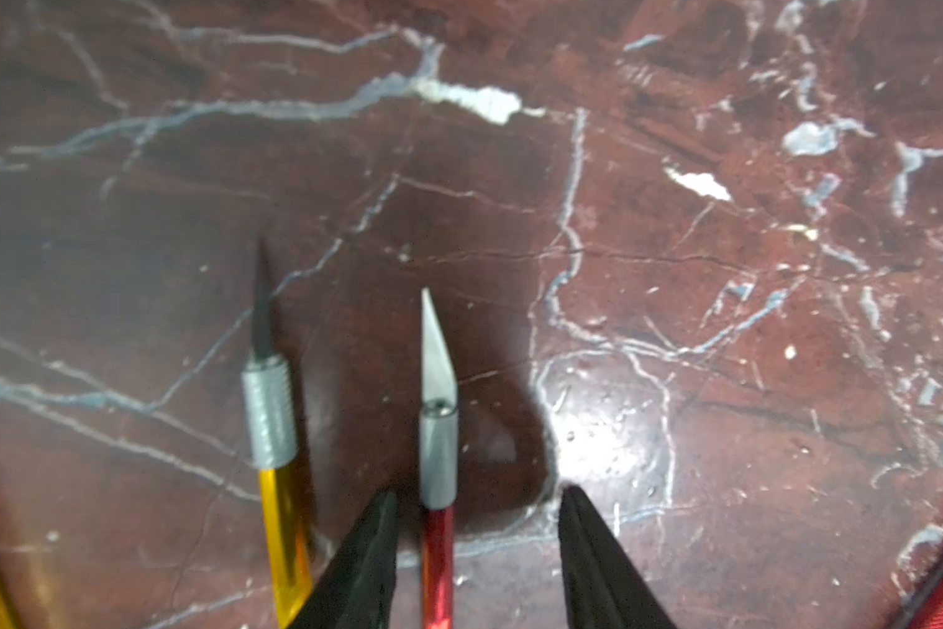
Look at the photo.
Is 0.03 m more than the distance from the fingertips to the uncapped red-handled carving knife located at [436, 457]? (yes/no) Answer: yes
